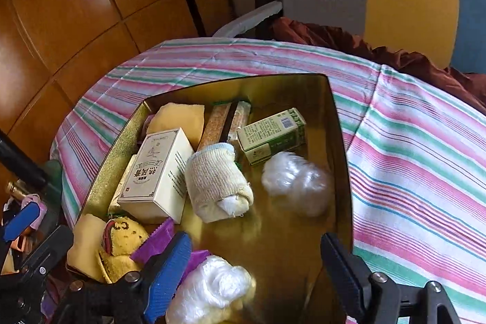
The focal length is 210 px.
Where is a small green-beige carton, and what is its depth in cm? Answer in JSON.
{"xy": [281, 132], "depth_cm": 21.0}
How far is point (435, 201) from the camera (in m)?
0.165
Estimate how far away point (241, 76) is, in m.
0.343
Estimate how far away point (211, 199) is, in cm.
17.0
